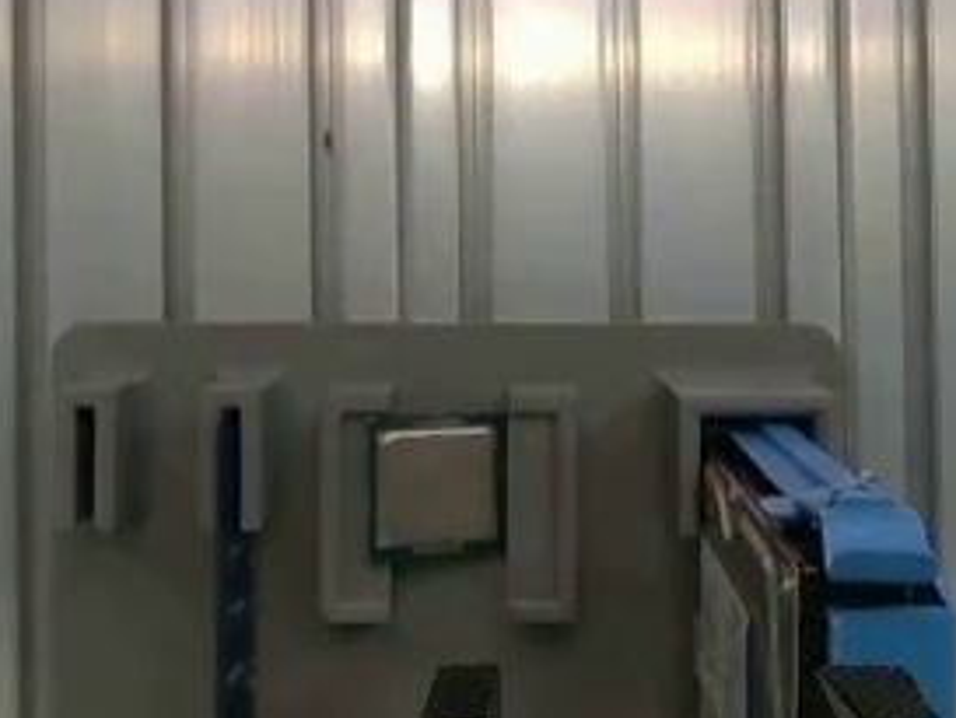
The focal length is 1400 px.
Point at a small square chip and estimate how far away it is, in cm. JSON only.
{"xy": [432, 485], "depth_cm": 35.6}
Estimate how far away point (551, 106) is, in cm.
37.8
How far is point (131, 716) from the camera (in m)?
0.361
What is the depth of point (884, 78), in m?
0.380
